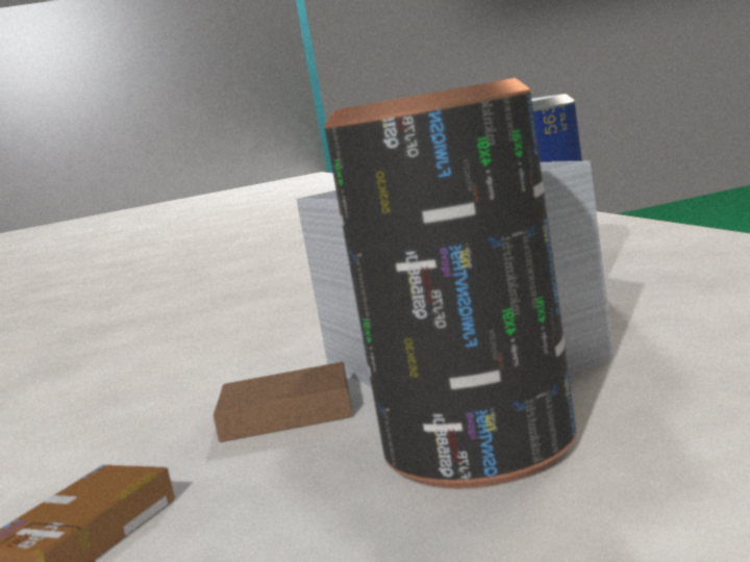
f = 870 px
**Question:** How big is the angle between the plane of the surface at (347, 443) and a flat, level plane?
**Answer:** 0 deg.

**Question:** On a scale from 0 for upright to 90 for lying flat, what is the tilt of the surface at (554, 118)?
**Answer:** 0 deg.

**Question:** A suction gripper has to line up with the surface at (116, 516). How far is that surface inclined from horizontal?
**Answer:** 90 deg.

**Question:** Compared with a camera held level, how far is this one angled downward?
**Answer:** 11 deg.

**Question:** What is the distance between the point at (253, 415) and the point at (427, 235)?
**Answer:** 13.5 centimetres.

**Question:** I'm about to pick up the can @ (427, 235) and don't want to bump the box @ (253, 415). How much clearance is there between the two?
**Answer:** 3.7 centimetres.

